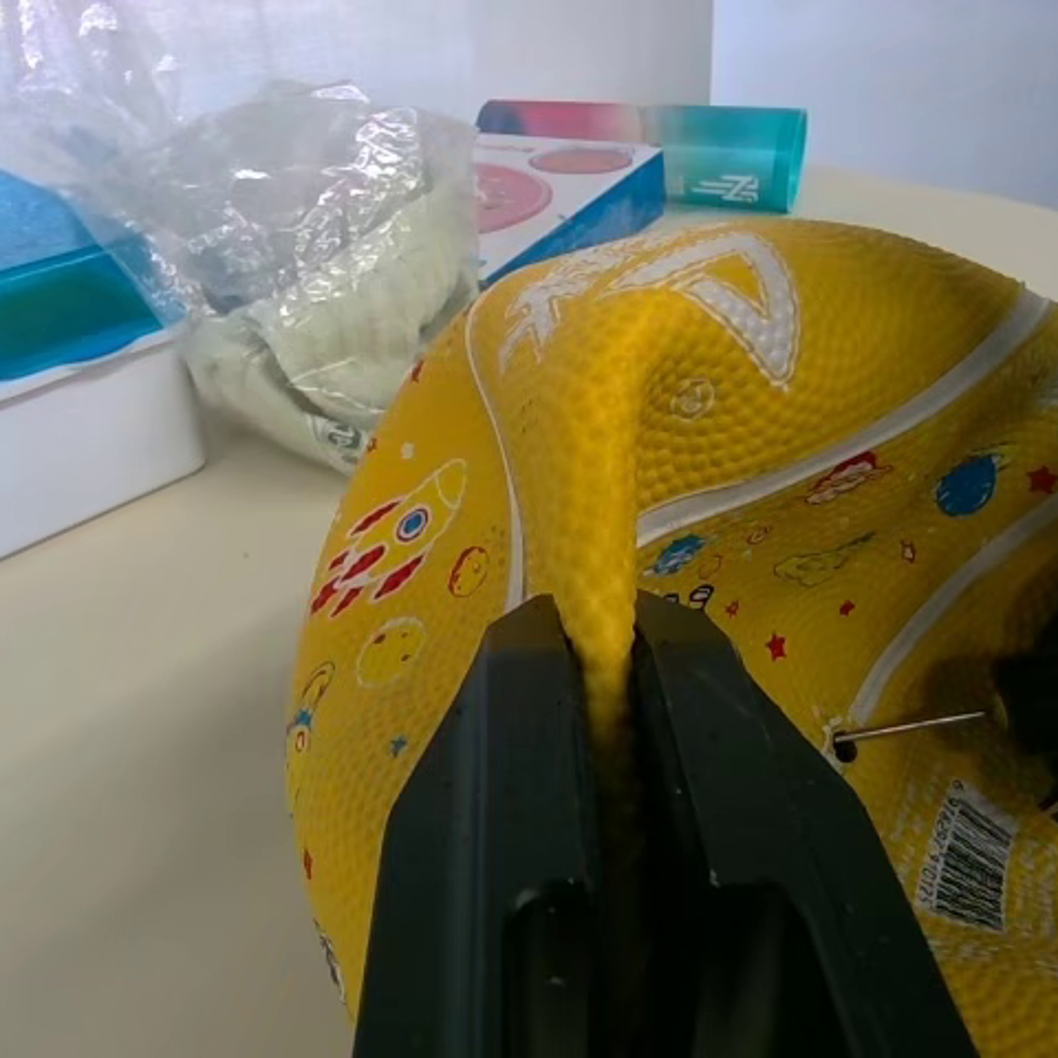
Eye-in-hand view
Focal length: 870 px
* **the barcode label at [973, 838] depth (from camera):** 6.2 in.
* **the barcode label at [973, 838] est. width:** 0.5 in.
